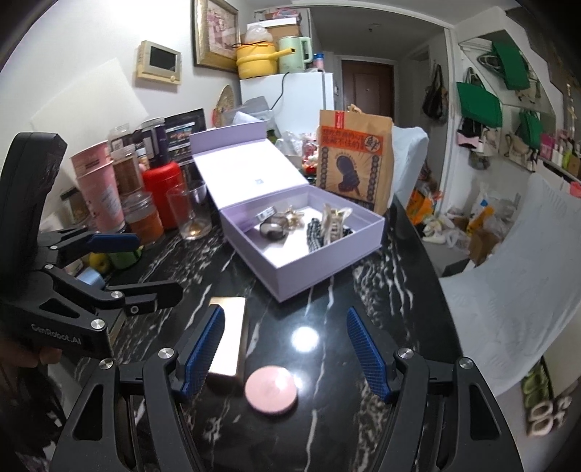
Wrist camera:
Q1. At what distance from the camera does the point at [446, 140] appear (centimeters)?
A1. 152.2

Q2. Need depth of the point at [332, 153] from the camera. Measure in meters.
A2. 0.437

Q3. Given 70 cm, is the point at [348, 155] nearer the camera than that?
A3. Yes.

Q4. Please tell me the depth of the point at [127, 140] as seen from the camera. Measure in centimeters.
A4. 39.9

